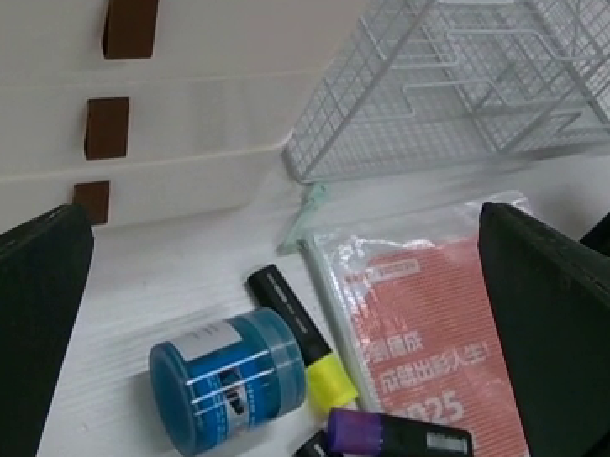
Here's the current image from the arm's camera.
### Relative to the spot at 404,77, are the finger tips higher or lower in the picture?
In the picture, the finger tips appear lower than the spot at 404,77.

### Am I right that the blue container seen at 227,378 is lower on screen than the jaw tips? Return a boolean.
True.

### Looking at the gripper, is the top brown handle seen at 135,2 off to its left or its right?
Left!

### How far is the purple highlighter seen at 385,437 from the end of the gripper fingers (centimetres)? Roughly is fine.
Around 31 centimetres, I'd say.

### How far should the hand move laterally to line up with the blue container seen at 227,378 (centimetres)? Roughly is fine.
4 centimetres left, more or less.

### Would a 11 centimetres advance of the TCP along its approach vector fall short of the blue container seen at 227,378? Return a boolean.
False

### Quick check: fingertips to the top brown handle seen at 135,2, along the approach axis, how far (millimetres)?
134 millimetres along the approach axis.

